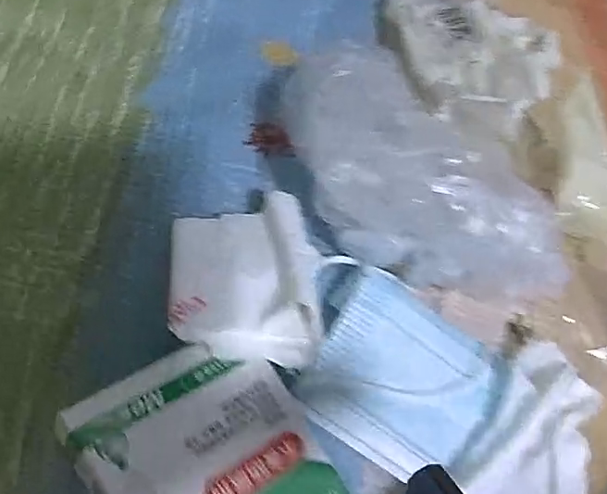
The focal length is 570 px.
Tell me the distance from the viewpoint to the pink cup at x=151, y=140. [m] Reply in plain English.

I can't spot any pink cup.

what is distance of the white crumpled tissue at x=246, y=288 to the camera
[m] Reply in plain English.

The white crumpled tissue at x=246, y=288 appears at a camera distance of 0.194 m.

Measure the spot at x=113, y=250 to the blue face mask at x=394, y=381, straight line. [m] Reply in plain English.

Between the spot at x=113, y=250 and the blue face mask at x=394, y=381, the distance is 0.119 m.

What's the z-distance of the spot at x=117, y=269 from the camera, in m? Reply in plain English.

The spot at x=117, y=269 is at a depth of 0.205 m.

